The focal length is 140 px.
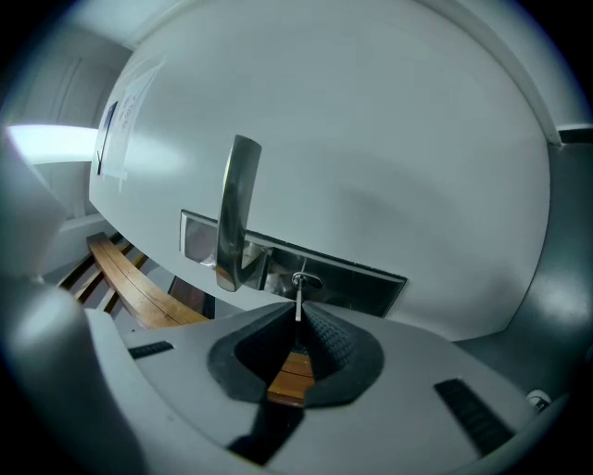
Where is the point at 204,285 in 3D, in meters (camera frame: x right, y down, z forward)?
(-0.159, 0.084, 0.204)

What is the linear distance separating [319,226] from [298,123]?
119 millimetres

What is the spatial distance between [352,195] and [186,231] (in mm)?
232

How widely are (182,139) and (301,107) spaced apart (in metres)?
0.179

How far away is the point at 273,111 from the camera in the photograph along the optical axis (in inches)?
5.13

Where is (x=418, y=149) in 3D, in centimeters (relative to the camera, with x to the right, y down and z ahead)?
(14.0, -10.0, 11.8)

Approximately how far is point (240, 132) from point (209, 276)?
21.2 centimetres

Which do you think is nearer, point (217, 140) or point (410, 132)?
point (410, 132)

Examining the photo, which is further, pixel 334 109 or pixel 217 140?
pixel 217 140

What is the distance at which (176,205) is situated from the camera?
6.94 inches

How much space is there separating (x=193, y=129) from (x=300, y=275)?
255 millimetres

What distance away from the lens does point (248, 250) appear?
158 millimetres

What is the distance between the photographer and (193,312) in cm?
41.6

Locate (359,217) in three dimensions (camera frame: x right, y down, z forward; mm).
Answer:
(69, -20, 148)

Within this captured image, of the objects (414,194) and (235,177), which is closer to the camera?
(235,177)

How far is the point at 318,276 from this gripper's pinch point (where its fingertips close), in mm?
67

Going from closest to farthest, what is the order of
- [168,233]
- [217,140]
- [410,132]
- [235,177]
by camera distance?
[235,177] → [410,132] → [217,140] → [168,233]

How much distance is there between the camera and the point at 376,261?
15.8cm

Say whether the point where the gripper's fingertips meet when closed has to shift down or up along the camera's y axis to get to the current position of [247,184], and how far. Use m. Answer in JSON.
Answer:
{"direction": "up", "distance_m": 0.091}

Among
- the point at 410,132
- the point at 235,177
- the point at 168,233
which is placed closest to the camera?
the point at 235,177

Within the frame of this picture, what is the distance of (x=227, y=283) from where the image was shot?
0.111 m

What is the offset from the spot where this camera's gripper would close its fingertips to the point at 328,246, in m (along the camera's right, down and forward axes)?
(0.042, -0.041, 0.055)

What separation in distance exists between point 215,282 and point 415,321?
1.110ft

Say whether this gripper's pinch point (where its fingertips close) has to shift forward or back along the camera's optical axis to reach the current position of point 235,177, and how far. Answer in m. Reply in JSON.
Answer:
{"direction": "back", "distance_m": 0.020}

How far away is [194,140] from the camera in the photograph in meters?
0.149

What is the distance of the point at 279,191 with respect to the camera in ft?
0.503

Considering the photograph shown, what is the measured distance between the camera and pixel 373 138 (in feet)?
0.409
